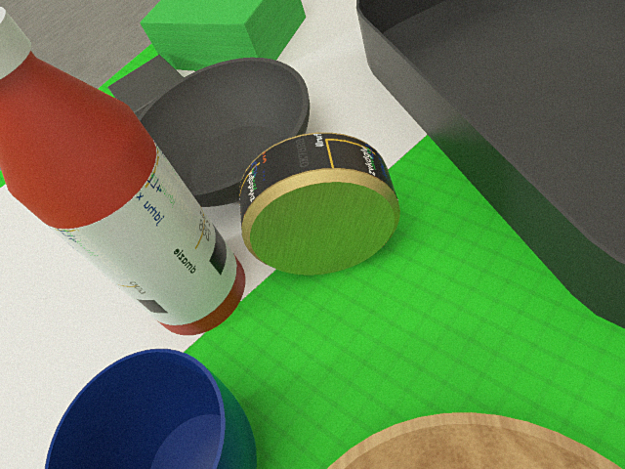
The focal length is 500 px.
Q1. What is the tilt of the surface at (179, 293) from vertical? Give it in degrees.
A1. 0°

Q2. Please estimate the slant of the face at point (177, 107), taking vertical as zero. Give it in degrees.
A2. 26°

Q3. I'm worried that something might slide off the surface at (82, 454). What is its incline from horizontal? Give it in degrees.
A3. 87°

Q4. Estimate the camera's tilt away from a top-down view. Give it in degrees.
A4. 39°

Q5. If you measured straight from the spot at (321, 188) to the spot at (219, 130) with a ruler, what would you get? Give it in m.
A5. 0.19 metres

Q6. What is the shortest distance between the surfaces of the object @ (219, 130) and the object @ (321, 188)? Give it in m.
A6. 0.02 metres

